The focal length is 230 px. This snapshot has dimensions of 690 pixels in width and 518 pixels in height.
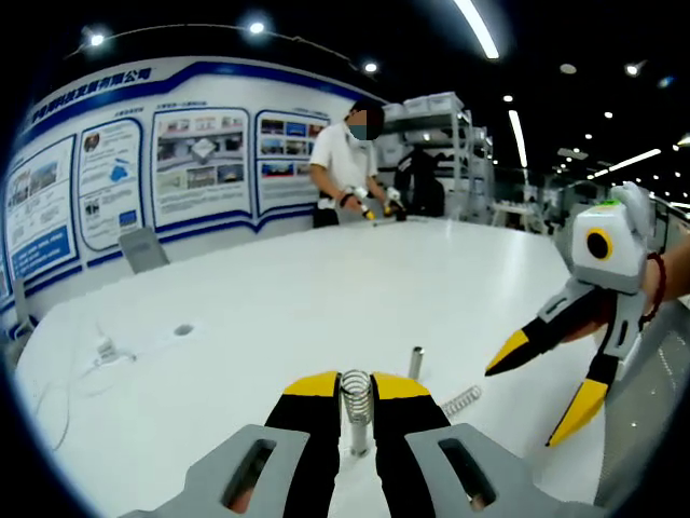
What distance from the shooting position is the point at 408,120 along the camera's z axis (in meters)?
2.059

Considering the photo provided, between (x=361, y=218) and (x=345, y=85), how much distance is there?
2265 mm

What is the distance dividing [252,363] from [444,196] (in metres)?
2.416

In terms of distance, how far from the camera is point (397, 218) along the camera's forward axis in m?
1.420

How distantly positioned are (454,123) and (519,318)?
6.669 ft

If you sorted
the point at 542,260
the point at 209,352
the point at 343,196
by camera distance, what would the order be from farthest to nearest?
the point at 343,196 → the point at 542,260 → the point at 209,352

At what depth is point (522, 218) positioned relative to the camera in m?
4.222

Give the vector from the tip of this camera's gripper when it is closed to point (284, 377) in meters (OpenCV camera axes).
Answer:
(-0.085, 0.079, 0.130)

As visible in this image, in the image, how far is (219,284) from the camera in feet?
1.704

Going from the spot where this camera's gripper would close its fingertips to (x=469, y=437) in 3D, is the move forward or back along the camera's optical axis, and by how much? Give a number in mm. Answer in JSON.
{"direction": "back", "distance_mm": 69}

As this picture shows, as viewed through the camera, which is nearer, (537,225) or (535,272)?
(535,272)

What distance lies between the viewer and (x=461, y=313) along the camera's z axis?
0.366 metres

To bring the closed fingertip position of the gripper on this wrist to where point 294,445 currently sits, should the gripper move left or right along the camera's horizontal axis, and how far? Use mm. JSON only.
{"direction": "left", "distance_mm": 19}

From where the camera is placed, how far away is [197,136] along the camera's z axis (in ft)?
4.668

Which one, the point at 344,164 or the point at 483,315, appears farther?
the point at 344,164

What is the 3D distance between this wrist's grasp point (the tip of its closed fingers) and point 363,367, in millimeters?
164

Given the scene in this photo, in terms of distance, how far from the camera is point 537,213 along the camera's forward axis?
412.2 cm

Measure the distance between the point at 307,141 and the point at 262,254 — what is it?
6.530ft

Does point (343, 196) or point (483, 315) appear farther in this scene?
point (343, 196)

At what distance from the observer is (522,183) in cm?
425.3

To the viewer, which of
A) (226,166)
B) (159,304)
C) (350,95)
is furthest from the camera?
(350,95)

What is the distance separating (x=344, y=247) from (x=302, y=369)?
0.598m

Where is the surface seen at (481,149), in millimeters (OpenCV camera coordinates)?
(1970, -1737, 2723)

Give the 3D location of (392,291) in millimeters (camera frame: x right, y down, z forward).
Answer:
(87, 57, 468)

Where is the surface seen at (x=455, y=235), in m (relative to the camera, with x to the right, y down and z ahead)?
(0.489, -0.134, 0.985)

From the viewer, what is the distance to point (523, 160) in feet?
13.159

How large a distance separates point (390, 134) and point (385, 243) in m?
2.447
